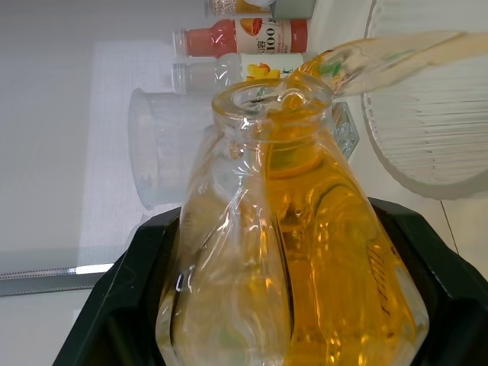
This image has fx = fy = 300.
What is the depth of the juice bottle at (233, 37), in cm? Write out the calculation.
Physical size: about 19.9 cm
Endpoints: (174, 41), (307, 33)
Size in the image = sqrt((307 - 174)^2 + (41 - 33)^2) = 133 px
Depth = focal length * physical size / size in the image = 300 * 19.9 / 133 = 44.9 cm
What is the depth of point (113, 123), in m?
0.600
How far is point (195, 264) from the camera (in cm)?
6.6
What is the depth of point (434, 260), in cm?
6.3
